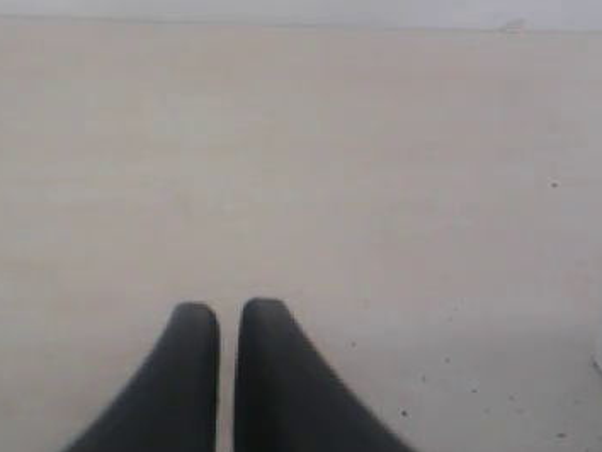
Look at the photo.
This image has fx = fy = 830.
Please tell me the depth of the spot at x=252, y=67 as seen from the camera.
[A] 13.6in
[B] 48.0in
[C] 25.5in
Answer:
C
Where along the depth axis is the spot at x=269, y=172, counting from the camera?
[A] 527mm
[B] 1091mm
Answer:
A
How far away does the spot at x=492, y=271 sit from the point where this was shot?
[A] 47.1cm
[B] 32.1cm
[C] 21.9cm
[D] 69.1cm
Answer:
A
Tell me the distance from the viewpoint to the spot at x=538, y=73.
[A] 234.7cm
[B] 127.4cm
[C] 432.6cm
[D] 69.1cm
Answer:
D
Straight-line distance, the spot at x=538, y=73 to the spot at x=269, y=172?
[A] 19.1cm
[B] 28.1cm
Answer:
B
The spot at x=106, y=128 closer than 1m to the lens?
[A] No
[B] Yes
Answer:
B
